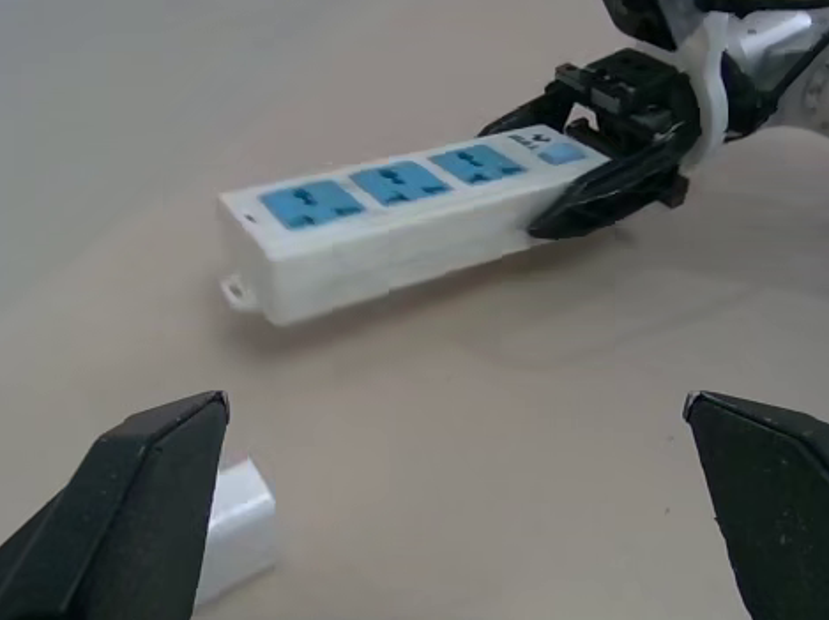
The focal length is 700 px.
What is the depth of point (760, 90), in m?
0.33
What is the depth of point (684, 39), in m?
0.30
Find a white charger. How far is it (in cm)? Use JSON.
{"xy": [324, 242], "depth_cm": 26.7}
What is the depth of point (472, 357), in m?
0.30
